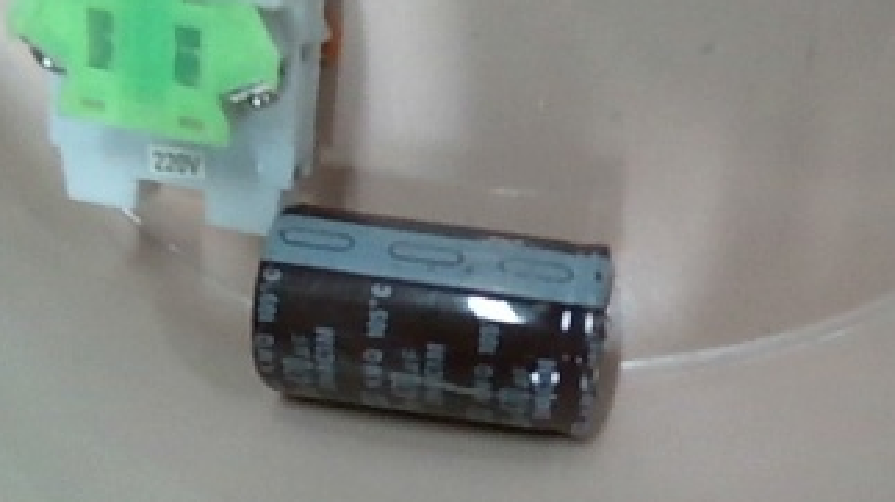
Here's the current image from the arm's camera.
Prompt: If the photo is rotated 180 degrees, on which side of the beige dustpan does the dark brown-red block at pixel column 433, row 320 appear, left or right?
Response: right

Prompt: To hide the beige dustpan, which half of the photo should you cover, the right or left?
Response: right

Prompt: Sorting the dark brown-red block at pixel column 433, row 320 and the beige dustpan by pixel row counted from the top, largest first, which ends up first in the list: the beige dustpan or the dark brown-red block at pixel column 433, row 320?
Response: the dark brown-red block

